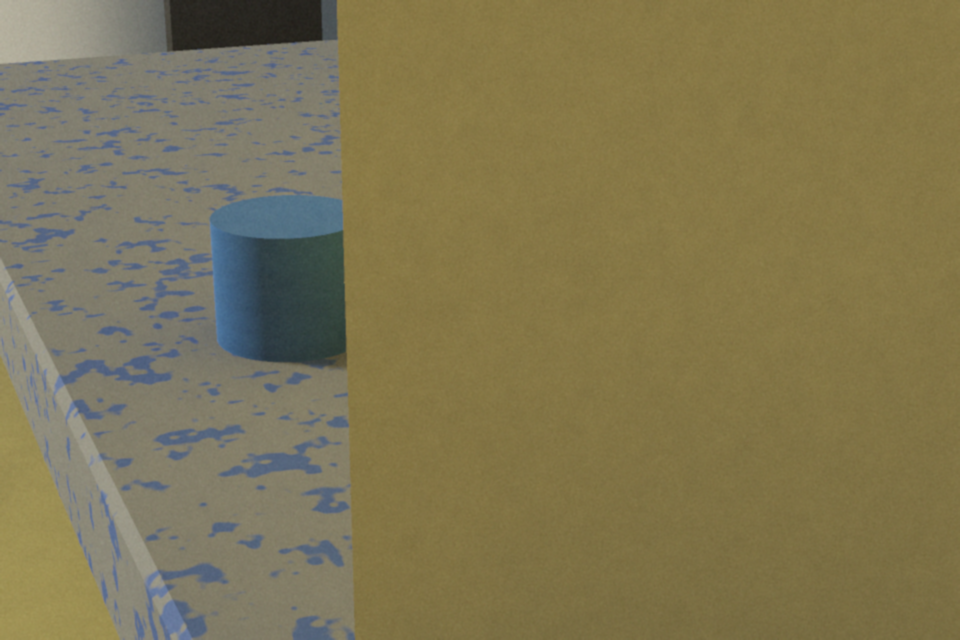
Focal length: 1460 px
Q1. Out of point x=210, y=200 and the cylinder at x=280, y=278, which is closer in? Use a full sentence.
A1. Point x=210, y=200 and the cylinder at x=280, y=278 differ in depth, and the closer of them is the cylinder at x=280, y=278.

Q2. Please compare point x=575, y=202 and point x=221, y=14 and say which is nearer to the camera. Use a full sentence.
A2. Between point x=221, y=14 and point x=575, y=202, the nearer to the camera turns out to be point x=575, y=202.

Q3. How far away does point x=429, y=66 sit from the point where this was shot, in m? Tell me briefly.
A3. Along the camera's viewing axis, point x=429, y=66 is 0.15 m out.

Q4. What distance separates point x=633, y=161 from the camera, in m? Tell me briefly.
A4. The picture puts point x=633, y=161 at a depth of 0.15 m.

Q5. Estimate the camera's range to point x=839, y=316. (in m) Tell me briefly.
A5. In camera coordinates, point x=839, y=316 has a depth of 0.16 m.

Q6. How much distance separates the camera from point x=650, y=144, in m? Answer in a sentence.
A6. The distance between the camera and point x=650, y=144 comes out to 0.15 m.

